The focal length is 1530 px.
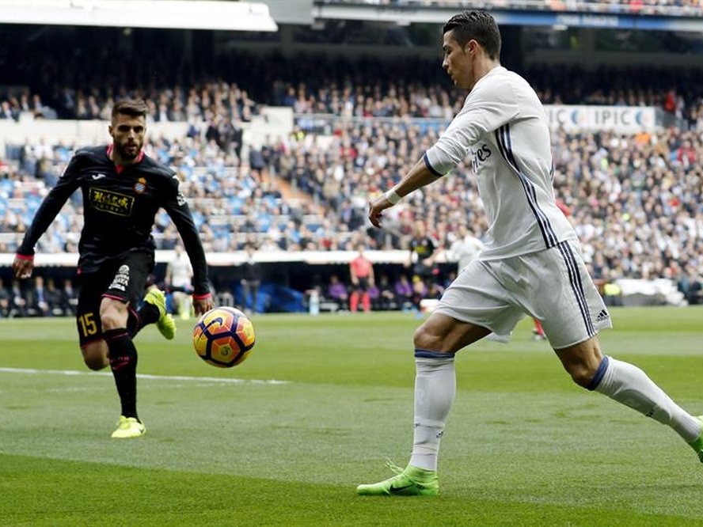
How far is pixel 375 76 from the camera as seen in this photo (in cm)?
5481

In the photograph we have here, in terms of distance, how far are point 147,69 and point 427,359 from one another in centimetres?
4371

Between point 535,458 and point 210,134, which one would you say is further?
point 210,134

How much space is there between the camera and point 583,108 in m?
54.7

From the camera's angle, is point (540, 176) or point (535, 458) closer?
point (540, 176)

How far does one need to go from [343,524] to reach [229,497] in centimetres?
105

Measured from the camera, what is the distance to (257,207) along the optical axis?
4420cm

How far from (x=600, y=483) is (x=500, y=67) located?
2.14 m

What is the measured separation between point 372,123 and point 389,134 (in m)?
1.00

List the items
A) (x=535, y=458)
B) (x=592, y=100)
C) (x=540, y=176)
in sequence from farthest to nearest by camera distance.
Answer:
(x=592, y=100), (x=535, y=458), (x=540, y=176)

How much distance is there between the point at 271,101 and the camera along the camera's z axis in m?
51.7

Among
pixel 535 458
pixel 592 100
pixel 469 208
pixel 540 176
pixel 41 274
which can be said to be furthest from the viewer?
pixel 592 100

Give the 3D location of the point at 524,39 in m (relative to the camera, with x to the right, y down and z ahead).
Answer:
(6.47, -8.37, 57.23)

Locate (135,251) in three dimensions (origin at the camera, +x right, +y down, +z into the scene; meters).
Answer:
(-1.56, -0.09, 11.07)

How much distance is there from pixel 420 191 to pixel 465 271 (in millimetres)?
40151

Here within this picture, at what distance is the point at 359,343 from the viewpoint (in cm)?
2427

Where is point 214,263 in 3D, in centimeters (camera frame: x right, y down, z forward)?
(-364, -1, 4079)

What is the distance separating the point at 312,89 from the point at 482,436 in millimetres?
43632

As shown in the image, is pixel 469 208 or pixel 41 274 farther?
pixel 469 208

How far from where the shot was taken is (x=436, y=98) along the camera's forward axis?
5465cm

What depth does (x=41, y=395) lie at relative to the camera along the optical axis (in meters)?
14.4

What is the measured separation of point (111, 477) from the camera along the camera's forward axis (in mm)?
8122

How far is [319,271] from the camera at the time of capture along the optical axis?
1708 inches
